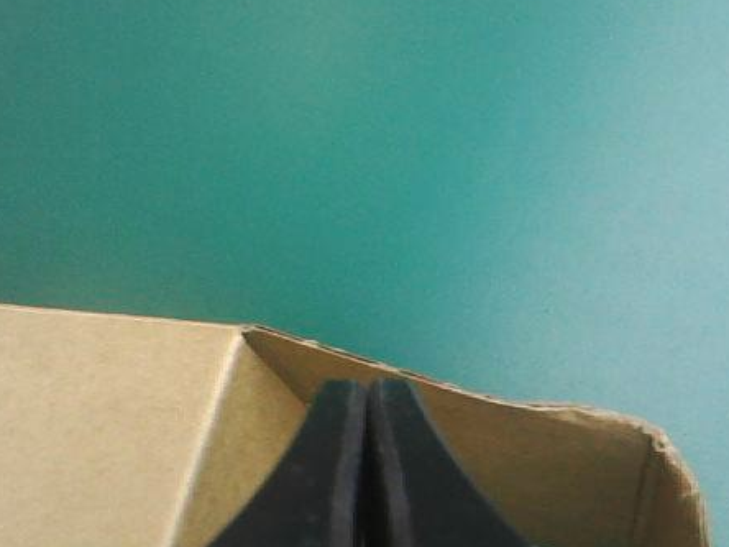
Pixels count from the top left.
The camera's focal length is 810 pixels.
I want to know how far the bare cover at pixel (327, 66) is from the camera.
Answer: 43.3 cm
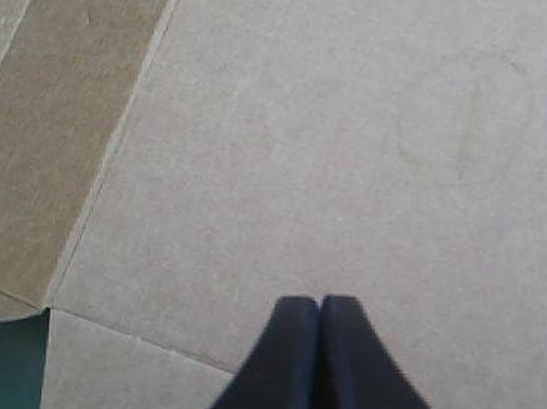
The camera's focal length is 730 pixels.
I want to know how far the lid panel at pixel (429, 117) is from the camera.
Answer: 26.6 cm
